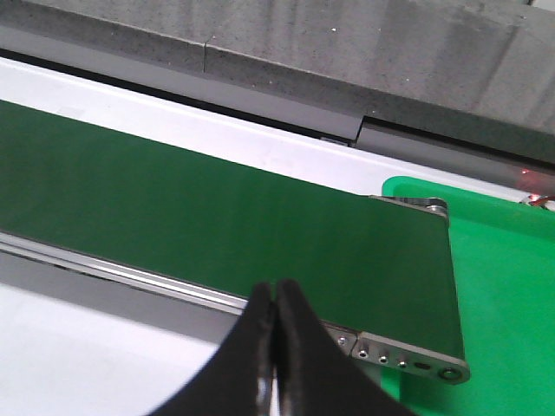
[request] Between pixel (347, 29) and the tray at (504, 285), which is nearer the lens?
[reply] tray at (504, 285)
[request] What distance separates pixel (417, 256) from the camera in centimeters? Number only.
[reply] 36.1
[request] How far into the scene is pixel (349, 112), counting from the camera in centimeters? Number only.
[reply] 55.6
